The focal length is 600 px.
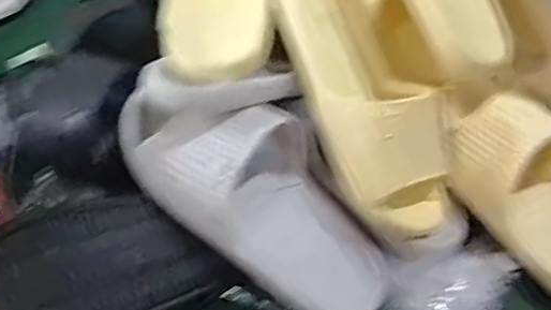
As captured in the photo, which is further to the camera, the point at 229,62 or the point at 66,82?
the point at 66,82

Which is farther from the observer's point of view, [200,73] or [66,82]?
[66,82]

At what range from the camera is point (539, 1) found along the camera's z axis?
0.567m

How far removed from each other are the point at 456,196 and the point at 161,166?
0.266 metres

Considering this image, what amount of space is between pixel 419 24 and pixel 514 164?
0.147 metres

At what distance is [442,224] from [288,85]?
18.7 cm

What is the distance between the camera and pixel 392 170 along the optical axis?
1.644ft

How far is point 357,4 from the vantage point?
1.849 ft

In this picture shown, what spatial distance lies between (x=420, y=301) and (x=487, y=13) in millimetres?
263

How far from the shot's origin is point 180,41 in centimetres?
52.4

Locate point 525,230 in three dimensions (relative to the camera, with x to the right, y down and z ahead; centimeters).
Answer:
(22.1, 6.6, 50.9)

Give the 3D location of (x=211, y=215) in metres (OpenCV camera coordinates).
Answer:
(-0.051, 0.049, 0.490)

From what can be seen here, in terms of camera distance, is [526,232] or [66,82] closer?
[526,232]

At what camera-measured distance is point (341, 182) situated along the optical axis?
51.3 cm

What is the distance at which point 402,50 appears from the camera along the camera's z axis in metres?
0.552

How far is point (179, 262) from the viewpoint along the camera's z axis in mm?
535

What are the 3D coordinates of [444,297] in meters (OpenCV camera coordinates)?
(0.147, 0.123, 0.502)

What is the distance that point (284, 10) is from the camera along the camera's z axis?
1.749 feet

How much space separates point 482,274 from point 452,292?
0.032 m

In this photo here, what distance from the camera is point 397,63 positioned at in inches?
22.28

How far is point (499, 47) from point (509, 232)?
0.167 meters
